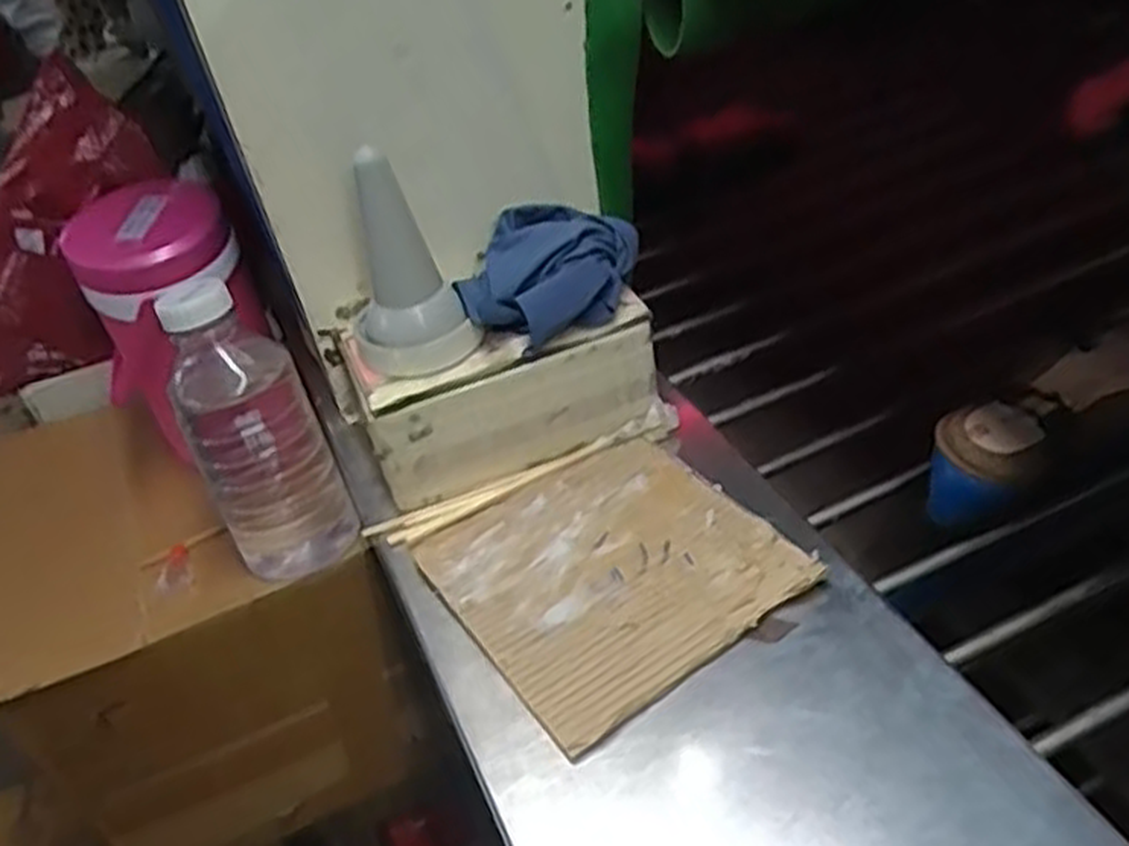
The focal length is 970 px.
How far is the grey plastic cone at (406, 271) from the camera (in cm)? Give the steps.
Opposite edges: (354, 153), (465, 357)
Real span ≈ 14.4 cm
Span in pixels = √((465 − 354)² + (357 − 153)²) = 232 px
Depth = focal length × real span ÷ span in pixels = 970 × 14.4 ÷ 232 = 60.2 cm
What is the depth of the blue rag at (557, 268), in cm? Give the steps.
Opposite edges: (455, 282), (628, 281)
Real span ≈ 11.4 cm
Span in pixels = √((628 − 455)² + (282 − 281)²) = 173 px
Depth = focal length × real span ÷ span in pixels = 970 × 11.4 ÷ 173 = 63.9 cm
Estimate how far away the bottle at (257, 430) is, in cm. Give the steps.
Opposite edges: (190, 282), (314, 573)
Real span ≈ 22.6 cm
Span in pixels = √((314 − 190)² + (573 − 282)²) = 316 px
Depth = focal length × real span ÷ span in pixels = 970 × 22.6 ÷ 316 = 69.4 cm
